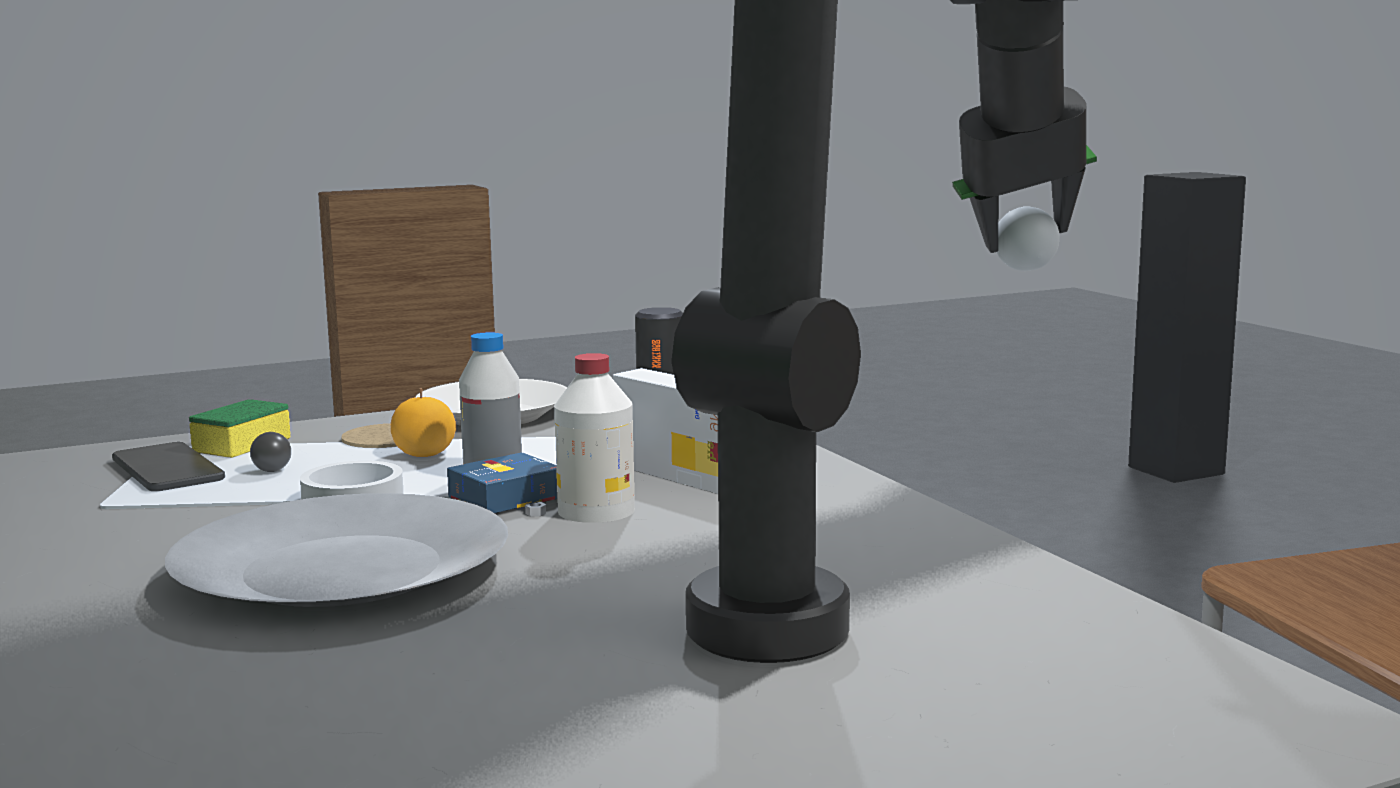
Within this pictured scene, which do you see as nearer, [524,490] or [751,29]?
[751,29]

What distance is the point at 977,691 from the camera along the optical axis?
924mm

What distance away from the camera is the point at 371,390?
4.21 metres

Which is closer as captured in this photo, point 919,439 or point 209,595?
point 209,595

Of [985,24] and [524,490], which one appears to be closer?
[985,24]

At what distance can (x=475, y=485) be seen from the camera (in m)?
1.30

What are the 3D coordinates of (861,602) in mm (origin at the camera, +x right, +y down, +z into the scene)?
(120, 155, 1078)

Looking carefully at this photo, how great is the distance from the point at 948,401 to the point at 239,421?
3.78m

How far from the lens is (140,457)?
1.46 m

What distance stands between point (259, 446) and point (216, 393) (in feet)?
13.46

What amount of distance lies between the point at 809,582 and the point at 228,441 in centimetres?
74.4

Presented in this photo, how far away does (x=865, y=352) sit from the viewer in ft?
19.29

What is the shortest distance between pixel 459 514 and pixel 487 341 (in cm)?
19.9

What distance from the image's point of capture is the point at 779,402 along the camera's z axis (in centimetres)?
93.1

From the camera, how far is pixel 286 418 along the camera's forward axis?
155.2 centimetres

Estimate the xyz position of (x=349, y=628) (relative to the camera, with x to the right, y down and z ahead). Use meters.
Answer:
(-0.252, 0.168, 1.041)

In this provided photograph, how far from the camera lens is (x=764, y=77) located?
92.3 cm
